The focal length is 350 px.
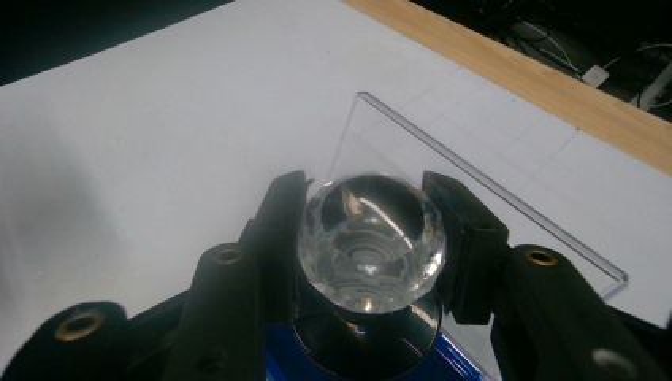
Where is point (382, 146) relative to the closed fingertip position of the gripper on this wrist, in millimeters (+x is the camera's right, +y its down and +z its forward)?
(30, -42, 170)

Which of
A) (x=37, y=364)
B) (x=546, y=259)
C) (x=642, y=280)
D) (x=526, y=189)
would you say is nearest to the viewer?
(x=37, y=364)

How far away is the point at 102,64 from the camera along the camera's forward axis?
352mm

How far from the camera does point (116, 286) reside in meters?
0.213

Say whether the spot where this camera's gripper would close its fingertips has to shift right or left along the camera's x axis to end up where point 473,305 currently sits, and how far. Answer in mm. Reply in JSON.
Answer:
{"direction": "right", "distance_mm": 23}

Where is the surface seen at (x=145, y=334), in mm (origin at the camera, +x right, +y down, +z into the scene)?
(-35, 26, 63)

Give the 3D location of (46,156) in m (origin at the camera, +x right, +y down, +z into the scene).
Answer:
(-0.234, -0.027, 0.277)

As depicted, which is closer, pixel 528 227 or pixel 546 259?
pixel 546 259

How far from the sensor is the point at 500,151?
10.96 inches

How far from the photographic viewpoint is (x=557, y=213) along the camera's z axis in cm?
24.3

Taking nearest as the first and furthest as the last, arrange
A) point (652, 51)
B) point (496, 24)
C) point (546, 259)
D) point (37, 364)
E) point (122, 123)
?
point (37, 364) → point (546, 259) → point (122, 123) → point (652, 51) → point (496, 24)

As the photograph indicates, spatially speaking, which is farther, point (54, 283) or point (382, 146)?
point (382, 146)

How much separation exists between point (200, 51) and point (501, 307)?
0.383m

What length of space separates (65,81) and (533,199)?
0.432 m

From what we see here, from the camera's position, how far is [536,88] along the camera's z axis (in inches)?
14.01

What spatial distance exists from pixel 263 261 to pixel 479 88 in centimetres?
31.3

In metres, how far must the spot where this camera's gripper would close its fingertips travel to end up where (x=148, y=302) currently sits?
0.166

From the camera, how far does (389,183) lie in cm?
8.8

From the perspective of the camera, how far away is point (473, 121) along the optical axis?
0.982 feet

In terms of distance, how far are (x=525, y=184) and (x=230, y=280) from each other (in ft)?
0.833

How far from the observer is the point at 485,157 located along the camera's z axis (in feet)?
0.899

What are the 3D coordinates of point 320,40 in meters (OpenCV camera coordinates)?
(-0.016, -0.164, 0.376)

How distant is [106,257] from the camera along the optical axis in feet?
0.735

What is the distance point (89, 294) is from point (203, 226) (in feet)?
0.252

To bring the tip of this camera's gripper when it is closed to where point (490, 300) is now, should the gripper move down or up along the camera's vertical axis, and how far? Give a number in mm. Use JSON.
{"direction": "down", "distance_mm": 19}

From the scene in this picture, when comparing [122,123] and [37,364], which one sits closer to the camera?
[37,364]

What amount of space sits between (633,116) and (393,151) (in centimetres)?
24.8
